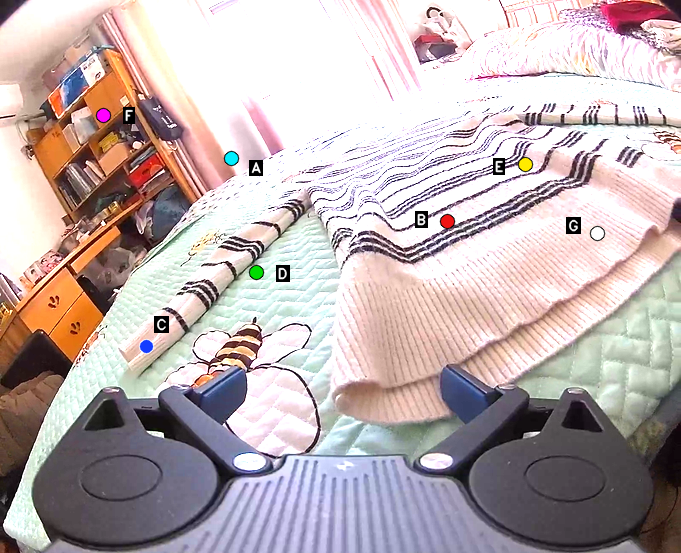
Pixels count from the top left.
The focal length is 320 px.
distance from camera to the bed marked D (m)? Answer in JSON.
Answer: {"estimate_m": 0.367}
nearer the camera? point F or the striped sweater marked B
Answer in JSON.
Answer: {"estimate": "striped sweater marked B"}
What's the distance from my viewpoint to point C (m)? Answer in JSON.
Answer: {"estimate_m": 0.313}
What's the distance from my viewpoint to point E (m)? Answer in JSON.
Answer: {"estimate_m": 0.272}
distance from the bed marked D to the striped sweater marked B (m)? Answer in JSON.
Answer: {"estimate_m": 0.227}
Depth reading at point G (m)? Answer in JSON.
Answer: {"estimate_m": 0.161}
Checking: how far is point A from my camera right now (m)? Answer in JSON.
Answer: {"estimate_m": 2.068}
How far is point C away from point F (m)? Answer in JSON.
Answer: {"estimate_m": 2.284}
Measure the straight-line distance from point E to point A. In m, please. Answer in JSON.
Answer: {"estimate_m": 2.230}
